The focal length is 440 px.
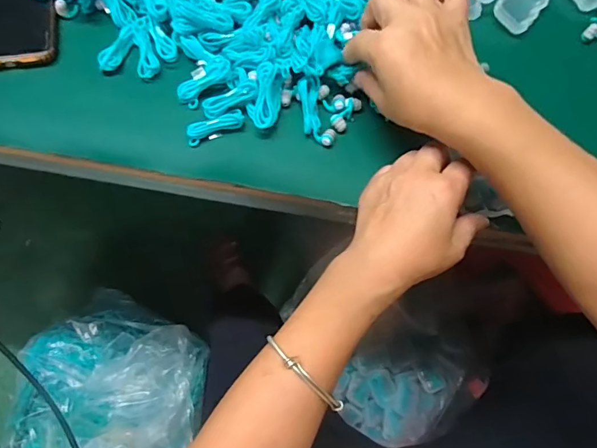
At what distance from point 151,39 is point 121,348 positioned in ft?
2.066

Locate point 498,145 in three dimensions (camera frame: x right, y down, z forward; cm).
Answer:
(12.9, -4.9, 30.7)

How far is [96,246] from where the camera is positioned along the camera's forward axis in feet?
3.497

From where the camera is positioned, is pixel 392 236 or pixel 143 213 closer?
pixel 392 236

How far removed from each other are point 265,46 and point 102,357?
69.7cm

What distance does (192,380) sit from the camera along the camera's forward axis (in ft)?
2.541

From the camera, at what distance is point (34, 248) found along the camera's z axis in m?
1.055

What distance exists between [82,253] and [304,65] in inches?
35.29

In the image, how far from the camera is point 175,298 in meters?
1.062

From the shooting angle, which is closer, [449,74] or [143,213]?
[449,74]

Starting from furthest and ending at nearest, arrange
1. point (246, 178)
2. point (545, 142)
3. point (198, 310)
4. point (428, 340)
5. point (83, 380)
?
1. point (198, 310)
2. point (83, 380)
3. point (428, 340)
4. point (246, 178)
5. point (545, 142)

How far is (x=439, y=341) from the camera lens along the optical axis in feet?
2.320

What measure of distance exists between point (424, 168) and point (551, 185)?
0.080 meters

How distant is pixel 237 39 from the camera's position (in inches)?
16.16

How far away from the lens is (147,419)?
2.421 ft

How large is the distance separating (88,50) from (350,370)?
0.558 meters

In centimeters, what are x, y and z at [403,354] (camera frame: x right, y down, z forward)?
(16.9, 21.5, 70.9)

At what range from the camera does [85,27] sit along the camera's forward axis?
1.379ft

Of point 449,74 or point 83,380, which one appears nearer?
point 449,74

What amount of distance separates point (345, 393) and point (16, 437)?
609mm

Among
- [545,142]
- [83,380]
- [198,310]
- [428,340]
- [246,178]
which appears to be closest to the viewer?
[545,142]

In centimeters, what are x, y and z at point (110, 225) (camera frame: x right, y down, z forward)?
(-46.9, 0.6, 107.5)

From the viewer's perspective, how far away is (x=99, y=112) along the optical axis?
39.1 cm
